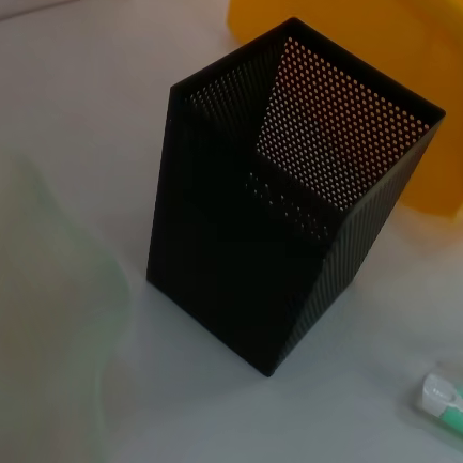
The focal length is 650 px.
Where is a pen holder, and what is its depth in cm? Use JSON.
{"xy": [286, 197], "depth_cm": 20.4}
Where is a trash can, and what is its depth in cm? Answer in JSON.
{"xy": [457, 57], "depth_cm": 27.4}
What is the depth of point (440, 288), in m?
0.32
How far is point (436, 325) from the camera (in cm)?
30.9
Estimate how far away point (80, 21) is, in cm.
39.9
